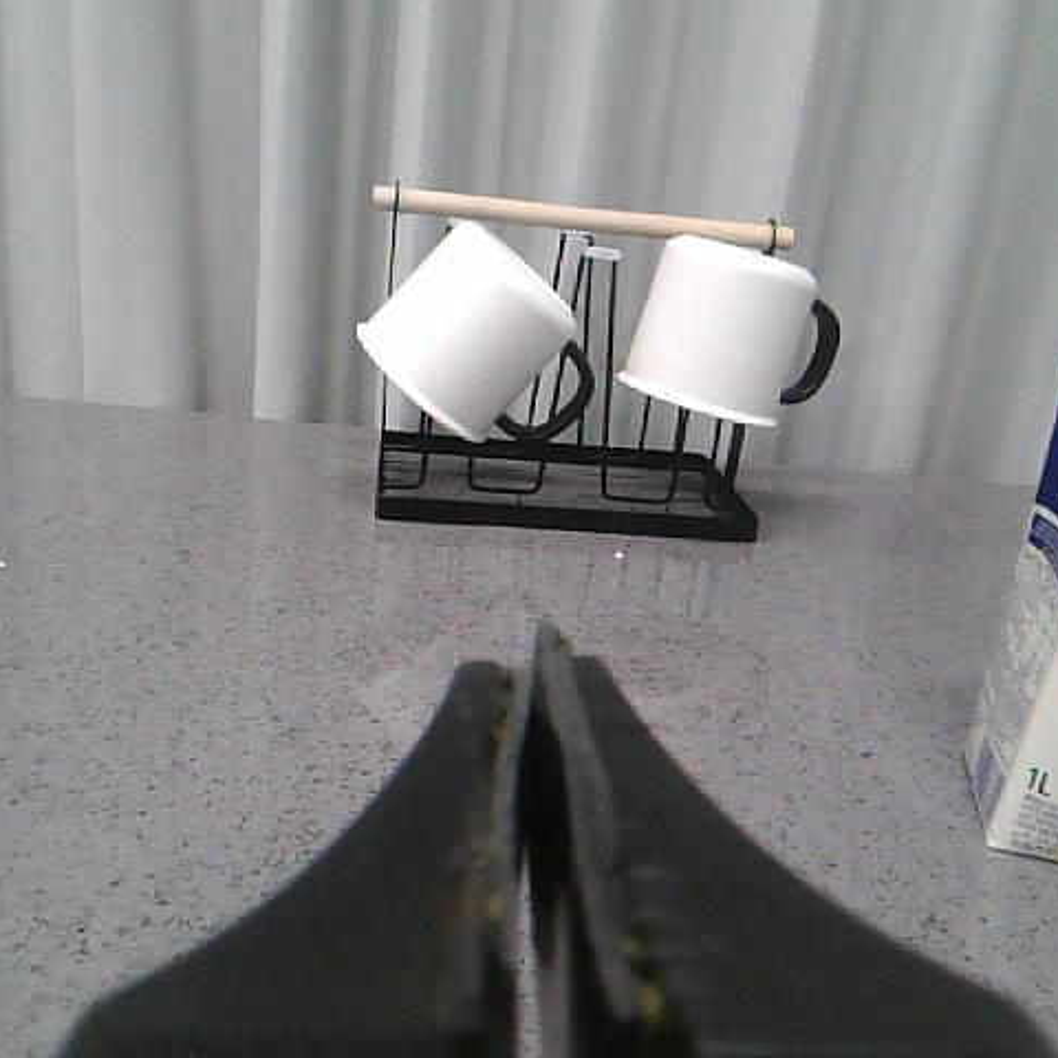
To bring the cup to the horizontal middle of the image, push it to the left.
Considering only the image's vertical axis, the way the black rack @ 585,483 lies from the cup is down.
